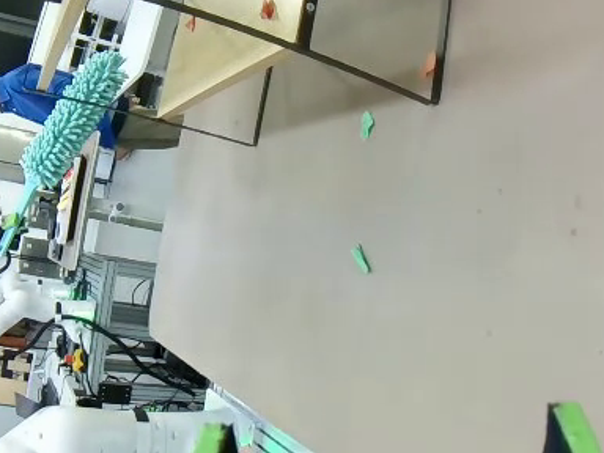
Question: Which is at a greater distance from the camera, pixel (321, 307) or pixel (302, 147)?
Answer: The more distant is pixel (302, 147).

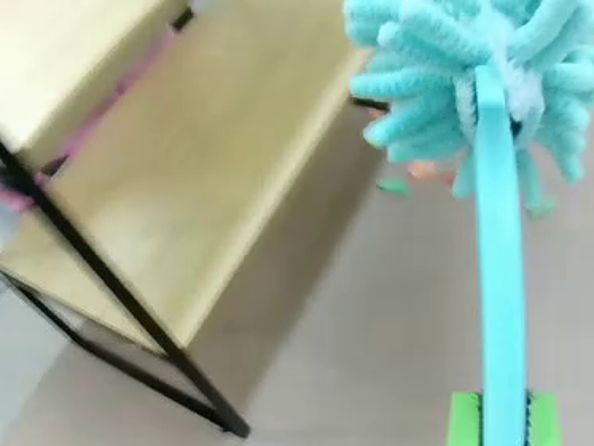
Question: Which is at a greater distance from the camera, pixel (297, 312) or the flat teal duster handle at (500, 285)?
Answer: The more distant is pixel (297, 312).

